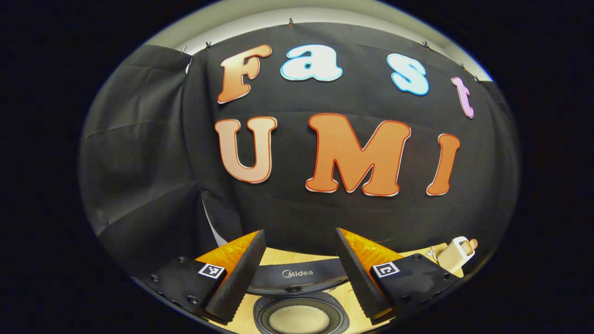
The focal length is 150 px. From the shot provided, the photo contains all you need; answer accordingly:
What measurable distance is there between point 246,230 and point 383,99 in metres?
1.03

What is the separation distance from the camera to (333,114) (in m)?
0.45

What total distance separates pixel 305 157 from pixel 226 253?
1.502ft

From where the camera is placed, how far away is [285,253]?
0.63m

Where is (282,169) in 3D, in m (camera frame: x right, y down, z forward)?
(-0.055, -0.003, 0.563)

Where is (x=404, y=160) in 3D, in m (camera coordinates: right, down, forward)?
(0.383, -0.039, 0.425)

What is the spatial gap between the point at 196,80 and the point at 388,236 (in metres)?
1.36

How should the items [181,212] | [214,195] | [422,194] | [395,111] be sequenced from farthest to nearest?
1. [214,195]
2. [181,212]
3. [422,194]
4. [395,111]

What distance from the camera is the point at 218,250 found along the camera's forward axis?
91mm

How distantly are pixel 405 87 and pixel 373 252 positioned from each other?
0.60m

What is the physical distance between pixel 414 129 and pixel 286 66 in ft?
1.81

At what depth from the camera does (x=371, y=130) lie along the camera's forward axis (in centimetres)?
43.2

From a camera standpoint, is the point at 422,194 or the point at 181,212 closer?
the point at 422,194

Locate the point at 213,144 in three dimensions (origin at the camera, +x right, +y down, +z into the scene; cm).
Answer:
(-44.1, -15.2, 68.5)

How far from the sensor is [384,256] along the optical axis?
78 mm

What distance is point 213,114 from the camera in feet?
1.96

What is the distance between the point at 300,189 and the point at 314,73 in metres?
0.50

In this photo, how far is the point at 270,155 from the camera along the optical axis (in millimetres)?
561

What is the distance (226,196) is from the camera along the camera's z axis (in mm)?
777

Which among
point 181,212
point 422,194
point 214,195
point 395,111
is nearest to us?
point 395,111

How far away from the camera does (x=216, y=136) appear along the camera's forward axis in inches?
26.47

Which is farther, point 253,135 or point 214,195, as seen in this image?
point 214,195

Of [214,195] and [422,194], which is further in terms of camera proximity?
[214,195]
